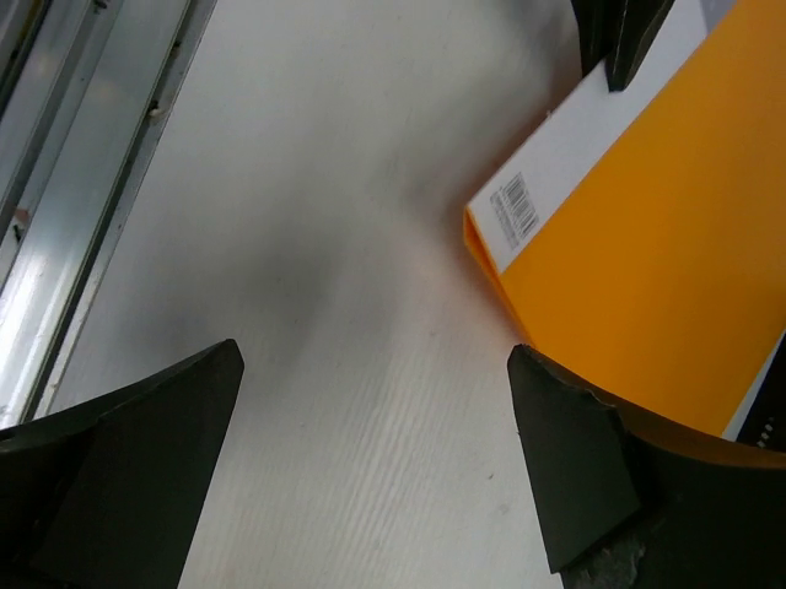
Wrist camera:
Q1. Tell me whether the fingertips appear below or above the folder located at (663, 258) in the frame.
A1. below

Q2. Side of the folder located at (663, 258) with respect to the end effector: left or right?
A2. right

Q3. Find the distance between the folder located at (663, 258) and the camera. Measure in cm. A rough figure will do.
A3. 28 centimetres

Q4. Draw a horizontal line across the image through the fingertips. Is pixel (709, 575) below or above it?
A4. below

